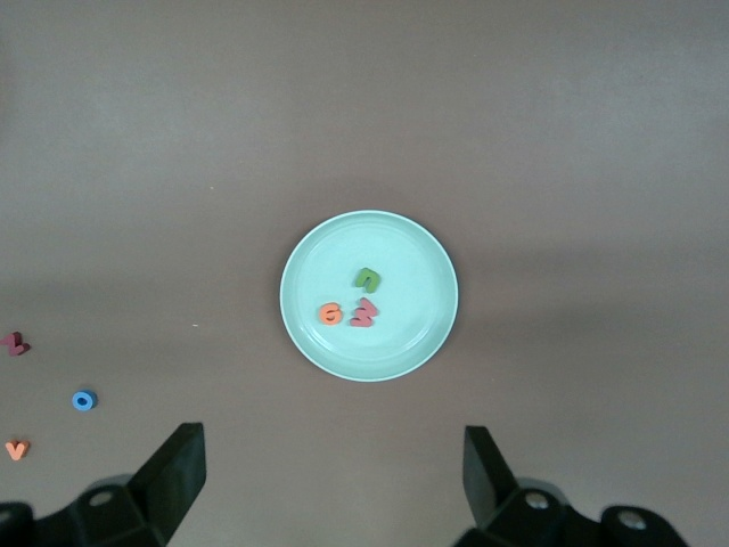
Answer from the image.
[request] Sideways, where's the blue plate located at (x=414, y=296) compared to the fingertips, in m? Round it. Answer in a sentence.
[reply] The lateral move that lines the hand up with the blue plate located at (x=414, y=296) is 0.07 meters right.
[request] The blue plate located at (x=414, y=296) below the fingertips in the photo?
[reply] No.
